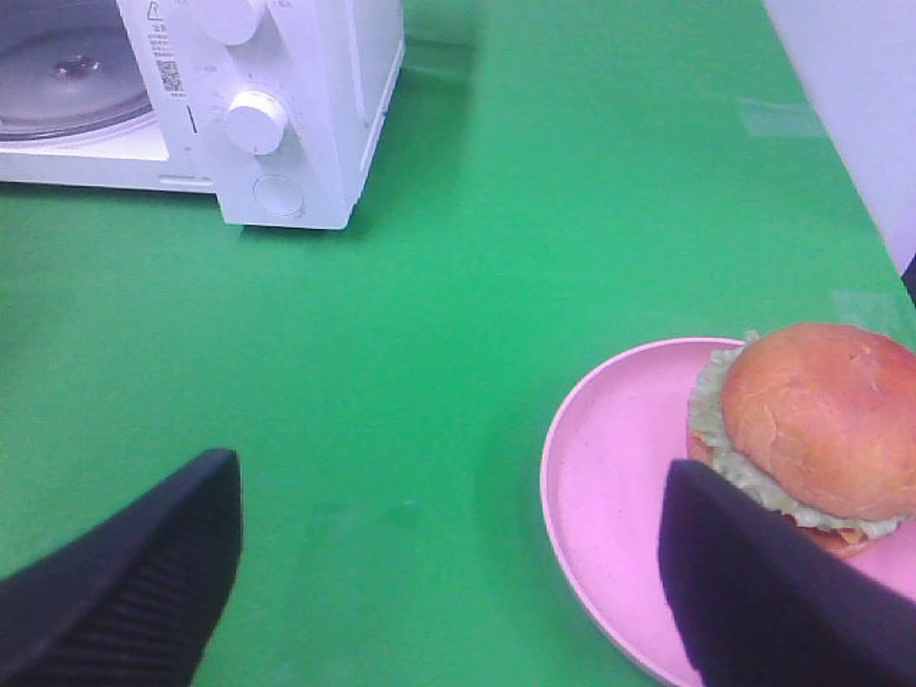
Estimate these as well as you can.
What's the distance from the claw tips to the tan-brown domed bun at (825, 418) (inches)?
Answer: About 10.2 in
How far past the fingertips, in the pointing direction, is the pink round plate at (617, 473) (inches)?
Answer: About 9.4 in
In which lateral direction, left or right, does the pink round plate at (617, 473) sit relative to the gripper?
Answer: Right
